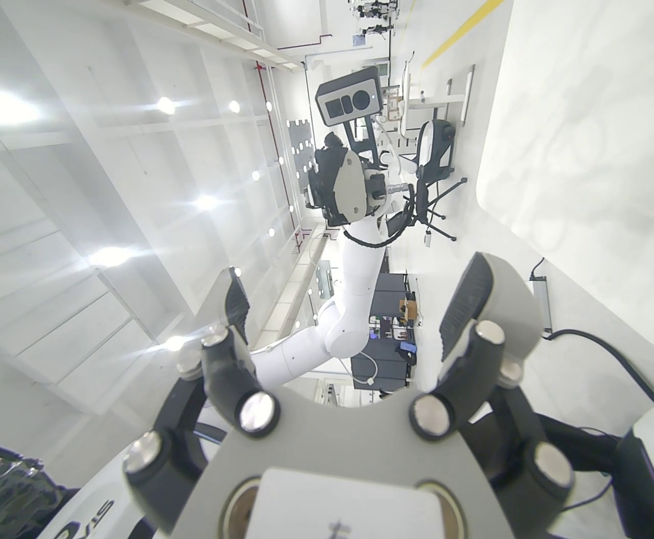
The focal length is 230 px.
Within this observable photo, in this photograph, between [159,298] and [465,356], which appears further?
[159,298]

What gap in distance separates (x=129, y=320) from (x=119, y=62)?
4.12m

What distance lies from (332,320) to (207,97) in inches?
243.74

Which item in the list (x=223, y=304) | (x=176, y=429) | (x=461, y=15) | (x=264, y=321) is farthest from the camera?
(x=264, y=321)

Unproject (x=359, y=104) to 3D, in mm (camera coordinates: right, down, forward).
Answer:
(13, -155, 238)

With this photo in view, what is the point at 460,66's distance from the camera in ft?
7.83

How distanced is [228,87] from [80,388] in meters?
6.25

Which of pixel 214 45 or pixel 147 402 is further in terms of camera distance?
pixel 214 45

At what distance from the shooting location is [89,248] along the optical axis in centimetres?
342.2

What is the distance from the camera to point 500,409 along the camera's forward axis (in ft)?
0.22

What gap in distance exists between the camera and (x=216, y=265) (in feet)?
16.96

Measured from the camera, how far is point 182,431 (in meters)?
0.07

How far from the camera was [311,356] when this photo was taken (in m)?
0.48

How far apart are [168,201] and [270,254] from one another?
9.536 ft

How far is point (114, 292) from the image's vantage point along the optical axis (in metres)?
3.69

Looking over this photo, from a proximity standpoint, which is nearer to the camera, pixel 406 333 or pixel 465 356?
pixel 465 356

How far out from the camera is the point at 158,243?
409.8 centimetres

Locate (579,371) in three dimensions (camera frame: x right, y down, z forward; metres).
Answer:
(1.006, 0.516, 0.986)

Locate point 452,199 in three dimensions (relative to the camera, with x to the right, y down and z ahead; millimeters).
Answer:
(1258, -630, 2699)

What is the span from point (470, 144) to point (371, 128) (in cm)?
239.0

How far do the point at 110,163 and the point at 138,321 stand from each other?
2.63m

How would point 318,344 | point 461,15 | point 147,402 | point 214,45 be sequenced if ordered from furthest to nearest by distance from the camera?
point 214,45 → point 147,402 → point 461,15 → point 318,344

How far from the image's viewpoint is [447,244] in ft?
9.36
